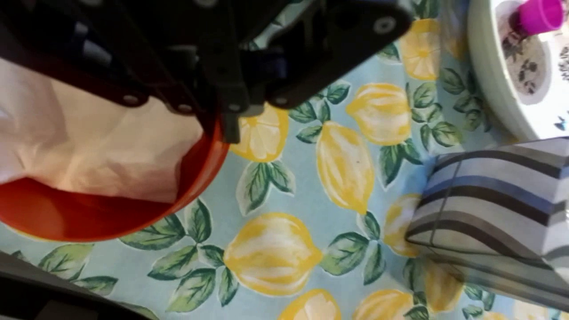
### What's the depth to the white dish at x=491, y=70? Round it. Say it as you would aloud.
thirty-five centimetres

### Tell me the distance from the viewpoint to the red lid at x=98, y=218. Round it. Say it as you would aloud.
eighteen centimetres

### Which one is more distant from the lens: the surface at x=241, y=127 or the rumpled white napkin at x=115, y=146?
the surface at x=241, y=127

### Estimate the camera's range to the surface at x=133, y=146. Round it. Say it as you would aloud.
nineteen centimetres

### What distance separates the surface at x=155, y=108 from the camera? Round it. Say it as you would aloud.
nineteen centimetres

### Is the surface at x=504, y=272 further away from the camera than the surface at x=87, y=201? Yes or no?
yes

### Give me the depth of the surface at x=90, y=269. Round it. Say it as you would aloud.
twenty-two centimetres

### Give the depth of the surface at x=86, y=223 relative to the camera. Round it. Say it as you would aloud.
seventeen centimetres

